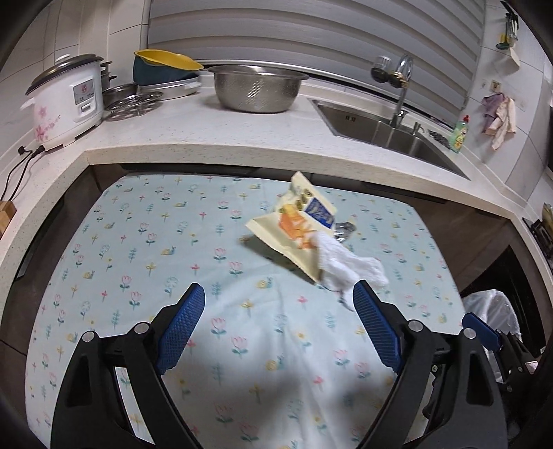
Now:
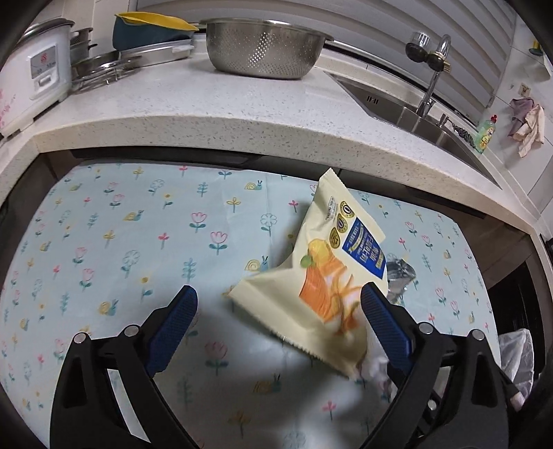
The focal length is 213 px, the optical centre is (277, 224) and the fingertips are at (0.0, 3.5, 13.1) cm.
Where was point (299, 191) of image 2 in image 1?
[283, 188]
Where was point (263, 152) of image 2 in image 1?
[260, 166]
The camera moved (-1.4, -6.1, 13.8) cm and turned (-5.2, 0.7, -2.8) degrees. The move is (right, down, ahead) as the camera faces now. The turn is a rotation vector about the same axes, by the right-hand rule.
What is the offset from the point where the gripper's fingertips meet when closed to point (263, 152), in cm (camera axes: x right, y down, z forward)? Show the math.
Match in image 1: (260, 166)
Lens distortion: small
Without the rotation = (260, 166) rotated by (5.2, -0.7, 2.8) degrees = (260, 144)
Shift in y = 144 - 152 = -8 px, too small to triangulate
Depth ~ 22.2 cm
Right of the camera ~ -1.5 cm
Down from the camera ~ -7.8 cm
Offset = (right, down, depth) - fingertips = (-1.5, -7.8, 22.2) - (0.0, 3.5, 13.1) = (-1.5, -11.3, 9.1) cm
If I closed now, would that point be between the fingertips? no
